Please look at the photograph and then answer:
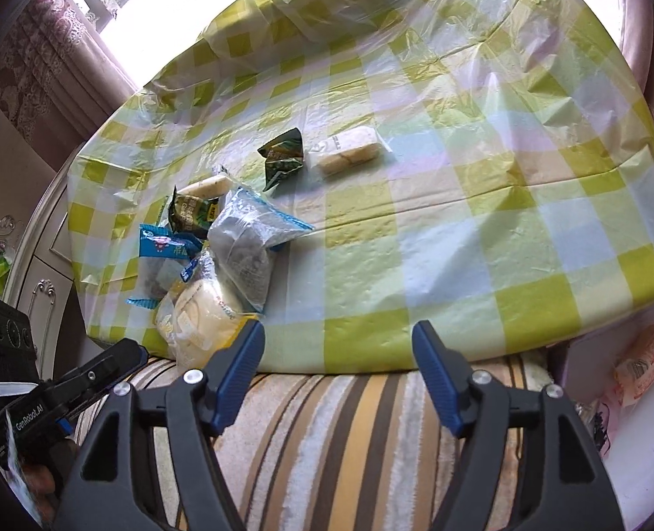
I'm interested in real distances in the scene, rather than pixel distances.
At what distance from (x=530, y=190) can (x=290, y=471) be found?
0.784 ft

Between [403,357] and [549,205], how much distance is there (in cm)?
15.4

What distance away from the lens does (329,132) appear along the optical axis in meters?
0.272

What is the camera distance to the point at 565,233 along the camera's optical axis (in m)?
0.131

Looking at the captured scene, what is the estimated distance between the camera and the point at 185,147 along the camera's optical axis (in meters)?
0.448

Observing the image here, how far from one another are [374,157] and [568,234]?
0.178m

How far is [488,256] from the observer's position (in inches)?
5.97

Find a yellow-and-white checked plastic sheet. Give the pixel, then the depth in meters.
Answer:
[422,228], 0.180 meters

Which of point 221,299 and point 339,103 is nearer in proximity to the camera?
point 221,299

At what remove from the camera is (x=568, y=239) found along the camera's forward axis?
0.129 meters

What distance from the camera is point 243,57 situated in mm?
440

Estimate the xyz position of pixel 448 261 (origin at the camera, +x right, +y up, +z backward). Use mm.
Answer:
(79, 2, -162)

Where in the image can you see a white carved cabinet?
(43,263)

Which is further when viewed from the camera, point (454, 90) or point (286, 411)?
point (454, 90)

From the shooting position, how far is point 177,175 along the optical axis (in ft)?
1.289

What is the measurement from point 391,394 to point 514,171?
0.187 m

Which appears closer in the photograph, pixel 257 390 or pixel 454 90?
pixel 257 390

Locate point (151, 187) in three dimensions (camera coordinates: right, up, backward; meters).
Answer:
(-0.342, 0.147, -0.423)

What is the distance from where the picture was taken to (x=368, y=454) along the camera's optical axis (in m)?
0.099
